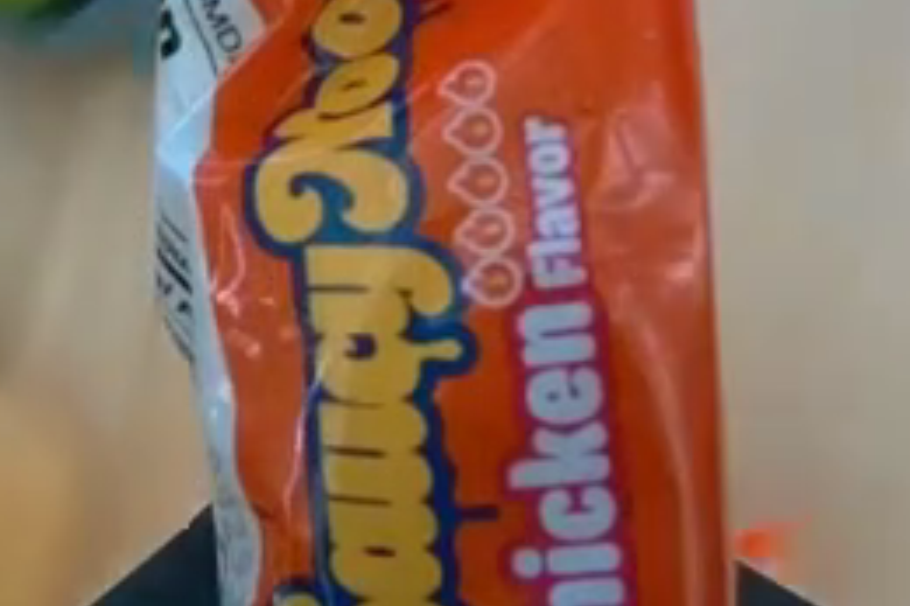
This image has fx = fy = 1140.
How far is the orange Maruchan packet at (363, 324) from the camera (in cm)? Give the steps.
Physical span: about 3.5 cm
Edge pixels: (176, 336), (707, 302)
Span in pixels = sqrt((707 - 176)^2 + (336 - 302)^2) = 532 px
Depth = focal length * physical span / span in pixels = 1140 * 3.5 / 532 = 7.5 cm
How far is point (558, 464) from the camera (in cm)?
6.6
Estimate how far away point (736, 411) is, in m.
0.307
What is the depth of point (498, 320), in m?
0.067
